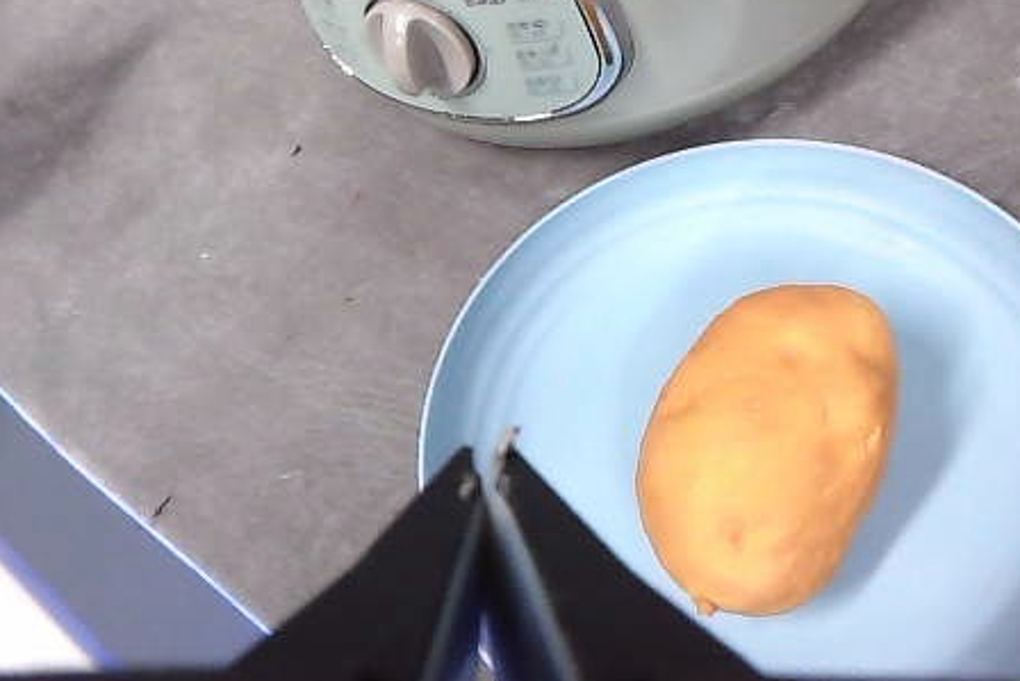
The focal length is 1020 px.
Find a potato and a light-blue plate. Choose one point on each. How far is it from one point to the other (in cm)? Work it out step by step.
Potato: pixel (770, 431), depth ≈ 25.9 cm
Light-blue plate: pixel (986, 563), depth ≈ 28.1 cm
Gap in the image plane ≈ 7.6 cm
Depth gap = 28.1 − 25.9 = 2.2 cm
Total distance = √(gap in the image plane² + depth gap²) = √(7.6² + 2.2²) = 7.9 cm
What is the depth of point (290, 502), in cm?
36.0
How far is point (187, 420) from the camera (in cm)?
39.0
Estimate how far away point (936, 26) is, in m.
0.374
